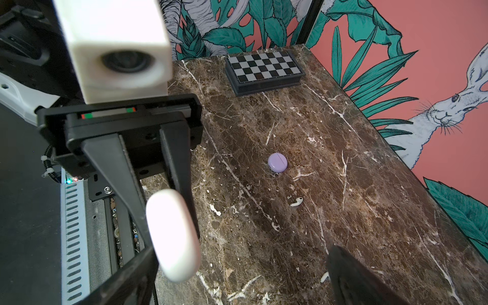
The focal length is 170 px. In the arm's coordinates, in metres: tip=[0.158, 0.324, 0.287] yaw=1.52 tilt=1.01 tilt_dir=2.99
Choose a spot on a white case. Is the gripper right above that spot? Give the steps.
White case: at (173, 235)
Where the gripper would land: (217, 263)
Offset right in the image ≈ -0.035 m
Offset up in the image ≈ 0.008 m
Image right, in the arm's axes = (cos(yaw), sin(yaw)) = (cos(1.52), sin(1.52)) = (0.051, 0.999)
Image up, in the arm's axes = (-sin(yaw), cos(yaw)) = (-0.999, 0.051)
Move = offset right × image right + offset up × image up = -0.035 × (0.051, 0.999) + 0.008 × (-0.999, 0.051) = (-0.010, -0.035) m
New position = tip + move = (0.158, 0.324) + (-0.010, -0.035) = (0.148, 0.289) m
Length of the move = √((-0.010)² + (-0.035)²) = 0.036 m
Lined up (within 0.02 m)? 0.036 ≥ 0.02, so no
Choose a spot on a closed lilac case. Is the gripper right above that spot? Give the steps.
Closed lilac case: at (277, 162)
Where the gripper would land: (217, 263)
Offset right in the image ≈ 0.134 m
Offset up in the image ≈ 0.203 m
Image right, in the arm's axes = (cos(yaw), sin(yaw)) = (cos(1.52), sin(1.52)) = (0.051, 0.999)
Image up, in the arm's axes = (-sin(yaw), cos(yaw)) = (-0.999, 0.051)
Move = offset right × image right + offset up × image up = 0.134 × (0.051, 0.999) + 0.203 × (-0.999, 0.051) = (-0.196, 0.144) m
New position = tip + move = (0.158, 0.324) + (-0.196, 0.144) = (-0.038, 0.468) m
Length of the move = √((-0.196)² + 0.144²) = 0.243 m
Lined up (within 0.02 m)? 0.243 ≥ 0.02, so no
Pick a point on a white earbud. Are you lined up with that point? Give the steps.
White earbud: at (297, 202)
Where the gripper would land: (217, 263)
Offset right in the image ≈ 0.180 m
Offset up in the image ≈ 0.115 m
Image right, in the arm's axes = (cos(yaw), sin(yaw)) = (cos(1.52), sin(1.52)) = (0.051, 0.999)
Image up, in the arm's axes = (-sin(yaw), cos(yaw)) = (-0.999, 0.051)
Move = offset right × image right + offset up × image up = 0.180 × (0.051, 0.999) + 0.115 × (-0.999, 0.051) = (-0.106, 0.186) m
New position = tip + move = (0.158, 0.324) + (-0.106, 0.186) = (0.052, 0.510) m
Length of the move = √((-0.106)² + 0.186²) = 0.214 m
Lined up (within 0.02 m)? 0.214 ≥ 0.02, so no
